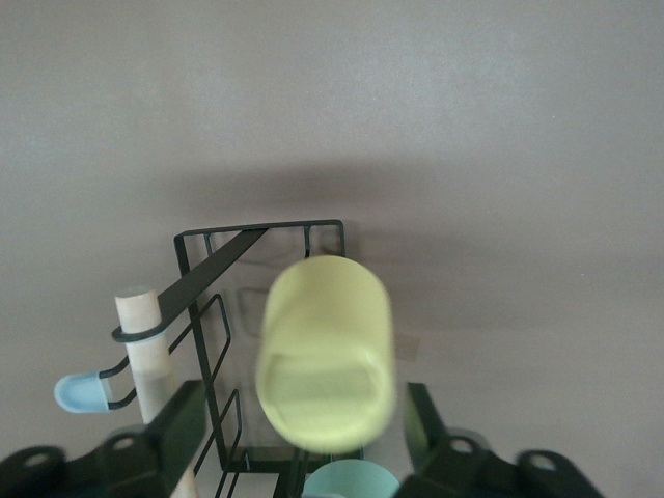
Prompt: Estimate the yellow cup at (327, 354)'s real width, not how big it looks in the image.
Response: The width of the yellow cup at (327, 354) is 6.3 centimeters.

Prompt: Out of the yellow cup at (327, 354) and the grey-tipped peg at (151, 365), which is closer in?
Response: In this photo, of the yellow cup at (327, 354) and the grey-tipped peg at (151, 365), the one closer to the camera is the grey-tipped peg.

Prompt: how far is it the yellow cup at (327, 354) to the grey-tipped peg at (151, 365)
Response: The direct distance between the yellow cup at (327, 354) and the grey-tipped peg at (151, 365) works out to 7.1 centimeters.

